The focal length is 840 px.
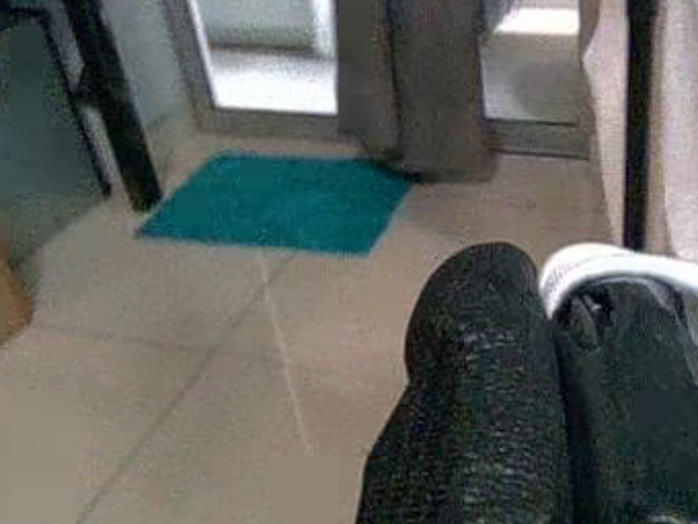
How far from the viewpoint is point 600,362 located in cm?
7.2

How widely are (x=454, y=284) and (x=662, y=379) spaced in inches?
0.90

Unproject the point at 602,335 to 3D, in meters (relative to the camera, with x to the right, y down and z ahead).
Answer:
(0.024, 0.007, 0.076)

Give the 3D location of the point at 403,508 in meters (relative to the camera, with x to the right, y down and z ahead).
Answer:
(0.004, 0.018, 0.061)

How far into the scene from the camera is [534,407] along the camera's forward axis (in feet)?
0.215

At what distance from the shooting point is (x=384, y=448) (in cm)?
6.9

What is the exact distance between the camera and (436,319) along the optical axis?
0.249ft

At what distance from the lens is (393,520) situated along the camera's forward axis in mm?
61

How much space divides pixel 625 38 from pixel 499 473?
2.227 ft

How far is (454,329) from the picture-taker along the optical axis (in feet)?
0.238

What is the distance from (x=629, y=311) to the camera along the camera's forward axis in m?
0.079

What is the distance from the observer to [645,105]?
68.3 centimetres

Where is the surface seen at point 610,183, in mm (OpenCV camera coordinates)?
(249, -74, 769)

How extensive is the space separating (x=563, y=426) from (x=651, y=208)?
0.726m

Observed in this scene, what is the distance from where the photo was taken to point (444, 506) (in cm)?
5.9

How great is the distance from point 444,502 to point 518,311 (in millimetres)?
22
